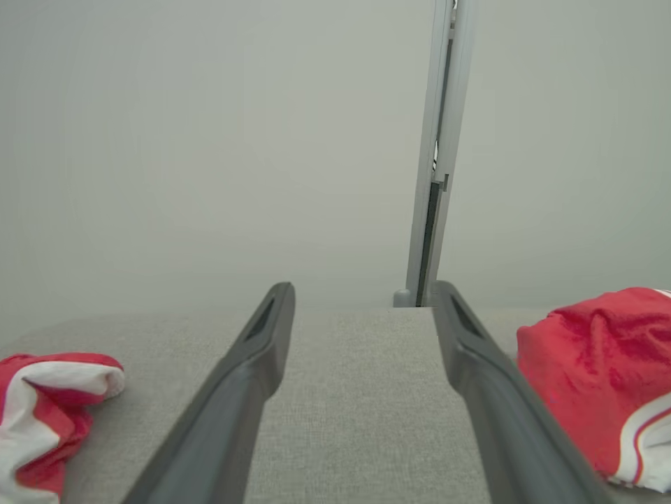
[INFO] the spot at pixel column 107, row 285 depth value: 0.75 meters
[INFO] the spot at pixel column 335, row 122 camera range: 0.65 meters
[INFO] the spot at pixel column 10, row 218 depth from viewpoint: 0.70 meters
